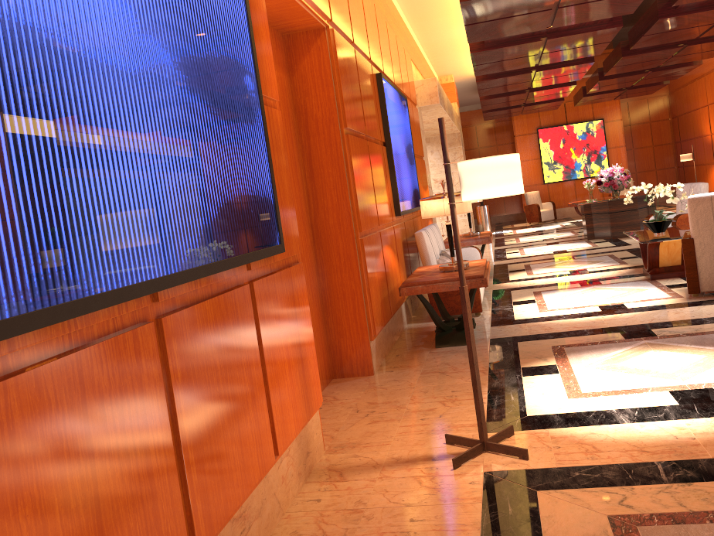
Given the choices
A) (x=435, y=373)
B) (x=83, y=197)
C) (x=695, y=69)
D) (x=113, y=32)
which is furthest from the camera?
(x=695, y=69)

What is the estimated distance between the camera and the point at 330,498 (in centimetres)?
315

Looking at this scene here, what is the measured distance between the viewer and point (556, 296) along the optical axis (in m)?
7.52

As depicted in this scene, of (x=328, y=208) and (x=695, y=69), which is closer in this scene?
(x=328, y=208)

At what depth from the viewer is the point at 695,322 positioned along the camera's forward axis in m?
5.43

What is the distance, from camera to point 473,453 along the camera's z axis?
11.0 feet

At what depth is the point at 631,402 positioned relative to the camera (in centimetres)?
383

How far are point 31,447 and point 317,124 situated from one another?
391 centimetres

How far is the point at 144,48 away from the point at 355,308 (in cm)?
336

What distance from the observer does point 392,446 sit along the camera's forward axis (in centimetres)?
369

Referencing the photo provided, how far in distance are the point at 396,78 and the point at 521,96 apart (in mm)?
8375

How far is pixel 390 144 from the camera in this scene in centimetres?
686

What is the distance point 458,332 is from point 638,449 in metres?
2.78

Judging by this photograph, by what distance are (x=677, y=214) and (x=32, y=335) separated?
943cm

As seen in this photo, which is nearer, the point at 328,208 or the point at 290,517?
the point at 290,517

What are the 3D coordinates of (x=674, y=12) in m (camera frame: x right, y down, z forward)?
(4.44, -3.56, 9.36)

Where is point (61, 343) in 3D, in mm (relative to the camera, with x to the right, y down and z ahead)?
(-712, 180, 1671)

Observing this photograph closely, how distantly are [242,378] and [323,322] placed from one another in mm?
2586

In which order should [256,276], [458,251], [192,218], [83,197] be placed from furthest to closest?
1. [458,251]
2. [256,276]
3. [192,218]
4. [83,197]

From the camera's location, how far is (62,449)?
160 cm

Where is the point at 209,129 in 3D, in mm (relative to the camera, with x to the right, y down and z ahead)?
(-539, -505, 2485)

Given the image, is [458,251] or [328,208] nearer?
[458,251]

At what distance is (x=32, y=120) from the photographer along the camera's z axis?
1535 millimetres
